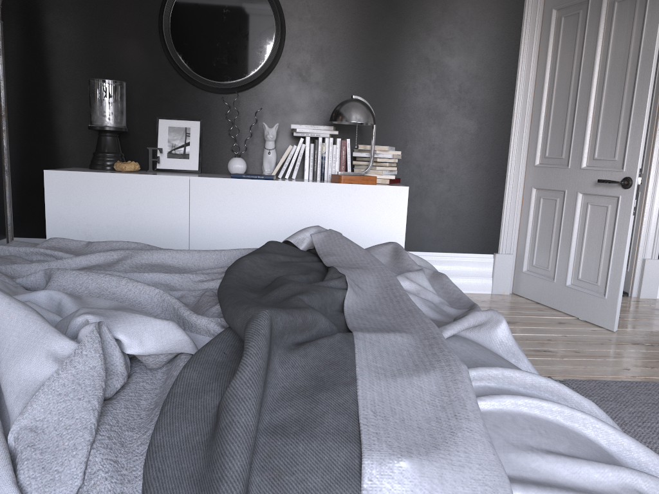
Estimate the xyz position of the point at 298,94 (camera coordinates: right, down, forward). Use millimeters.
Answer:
(-238, -1254, 4356)

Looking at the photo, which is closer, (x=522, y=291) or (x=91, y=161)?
(x=91, y=161)

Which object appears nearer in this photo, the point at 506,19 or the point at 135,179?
the point at 135,179

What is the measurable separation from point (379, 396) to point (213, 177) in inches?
121

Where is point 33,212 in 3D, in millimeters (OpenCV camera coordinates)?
(-2255, -350, 4352)

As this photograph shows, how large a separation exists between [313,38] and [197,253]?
112 inches

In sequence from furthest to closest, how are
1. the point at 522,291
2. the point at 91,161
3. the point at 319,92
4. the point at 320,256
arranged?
the point at 522,291 → the point at 319,92 → the point at 91,161 → the point at 320,256

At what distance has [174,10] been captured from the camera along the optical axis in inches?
163

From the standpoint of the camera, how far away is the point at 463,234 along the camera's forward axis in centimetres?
467

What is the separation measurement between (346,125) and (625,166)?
1976 mm

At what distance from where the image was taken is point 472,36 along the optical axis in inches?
173

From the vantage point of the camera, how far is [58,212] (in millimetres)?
3734

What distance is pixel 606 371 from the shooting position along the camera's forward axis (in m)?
3.08

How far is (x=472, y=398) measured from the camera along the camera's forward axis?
0.93 metres

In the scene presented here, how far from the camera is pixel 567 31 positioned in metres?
4.18

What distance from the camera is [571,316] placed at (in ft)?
13.6

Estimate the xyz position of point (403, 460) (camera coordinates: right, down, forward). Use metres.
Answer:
(0.10, 0.27, 0.77)

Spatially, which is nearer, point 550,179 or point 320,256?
point 320,256

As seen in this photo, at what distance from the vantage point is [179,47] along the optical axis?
4192 millimetres

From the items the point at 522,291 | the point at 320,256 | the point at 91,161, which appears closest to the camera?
the point at 320,256

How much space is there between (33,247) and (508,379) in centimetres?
161

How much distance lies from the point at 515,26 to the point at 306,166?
198cm

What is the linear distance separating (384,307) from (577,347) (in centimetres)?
240
